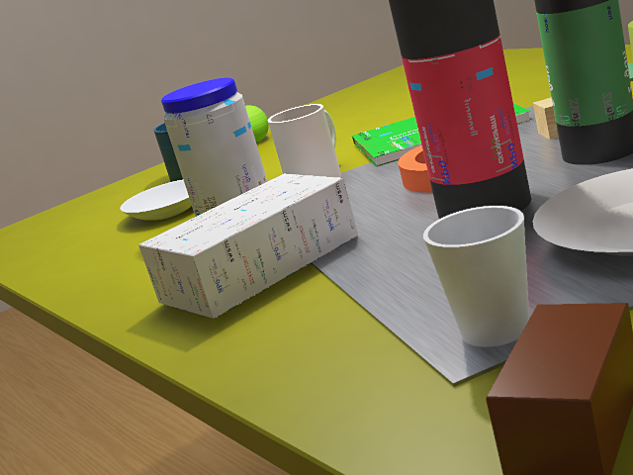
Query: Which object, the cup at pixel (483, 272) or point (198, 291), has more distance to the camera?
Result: Point (198, 291).
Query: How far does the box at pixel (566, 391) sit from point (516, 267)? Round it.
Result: ~15 centimeters.
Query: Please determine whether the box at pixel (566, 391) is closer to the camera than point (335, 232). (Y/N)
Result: Y.
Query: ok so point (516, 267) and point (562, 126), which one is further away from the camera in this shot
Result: Point (562, 126).
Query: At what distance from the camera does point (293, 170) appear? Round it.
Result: ~105 centimeters.
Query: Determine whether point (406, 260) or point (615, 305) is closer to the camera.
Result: Point (615, 305).
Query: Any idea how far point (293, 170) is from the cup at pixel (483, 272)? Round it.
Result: ~50 centimeters.
